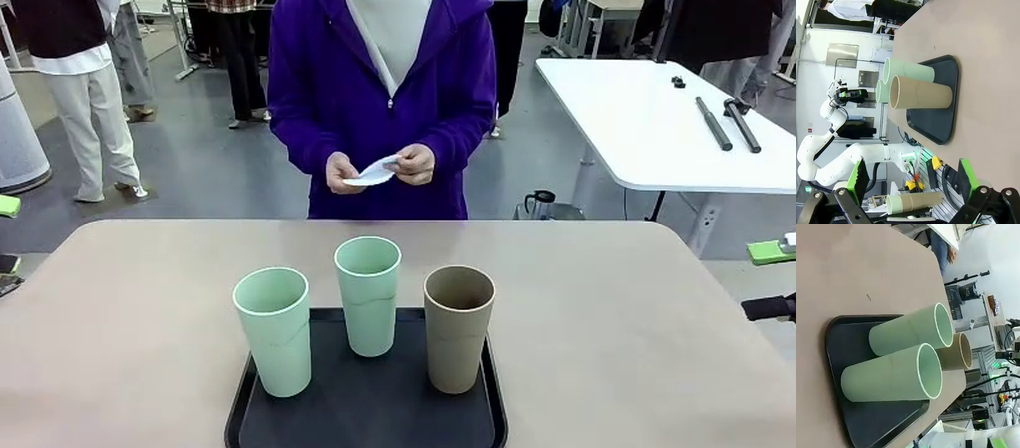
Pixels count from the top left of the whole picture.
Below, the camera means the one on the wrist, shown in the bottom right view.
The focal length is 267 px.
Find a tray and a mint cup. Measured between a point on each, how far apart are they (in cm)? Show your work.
Tray: at (849, 334), depth ≈ 47.3 cm
Mint cup: at (892, 374), depth ≈ 38.7 cm
Offset across the image ≈ 11.1 cm
Depth offset = 47.3 - 38.7 = 8.6 cm
Straight-line distance = sqrt(offset across the image^2 + depth offset^2) = sqrt(11.1^2 + 8.6^2) = 14.0 cm
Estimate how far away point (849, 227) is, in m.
0.515
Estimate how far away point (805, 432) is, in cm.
34.8
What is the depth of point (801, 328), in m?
0.375
